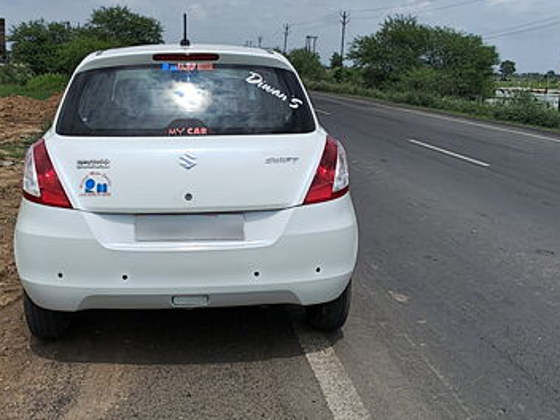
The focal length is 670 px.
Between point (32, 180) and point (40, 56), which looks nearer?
point (32, 180)

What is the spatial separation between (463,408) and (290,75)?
2133 mm

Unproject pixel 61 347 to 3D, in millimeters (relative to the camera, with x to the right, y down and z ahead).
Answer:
(-1276, 802, 3803)

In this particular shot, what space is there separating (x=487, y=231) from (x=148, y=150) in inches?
179

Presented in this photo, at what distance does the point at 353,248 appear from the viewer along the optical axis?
372cm

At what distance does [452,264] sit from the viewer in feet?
18.9

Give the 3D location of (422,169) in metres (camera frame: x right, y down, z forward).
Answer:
(2.35, -0.68, 11.33)

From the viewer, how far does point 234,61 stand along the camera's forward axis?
3943 millimetres

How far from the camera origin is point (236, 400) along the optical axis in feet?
10.8

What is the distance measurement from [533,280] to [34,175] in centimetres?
387

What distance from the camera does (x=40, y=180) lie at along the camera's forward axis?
3.45 meters

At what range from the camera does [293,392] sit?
134 inches

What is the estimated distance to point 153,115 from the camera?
3.66 m

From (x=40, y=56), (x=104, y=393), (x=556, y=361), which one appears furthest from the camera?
(x=40, y=56)

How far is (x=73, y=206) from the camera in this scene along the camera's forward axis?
11.0 feet

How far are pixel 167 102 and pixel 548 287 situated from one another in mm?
3283

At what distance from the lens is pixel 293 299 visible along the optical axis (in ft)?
11.7

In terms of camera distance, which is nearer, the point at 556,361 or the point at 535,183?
the point at 556,361

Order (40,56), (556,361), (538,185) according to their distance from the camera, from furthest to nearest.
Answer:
(40,56) > (538,185) > (556,361)

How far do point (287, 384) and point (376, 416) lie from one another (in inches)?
20.2

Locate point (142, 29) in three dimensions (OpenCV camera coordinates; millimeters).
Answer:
(-13004, -17051, 61660)

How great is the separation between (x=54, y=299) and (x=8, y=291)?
1488 millimetres
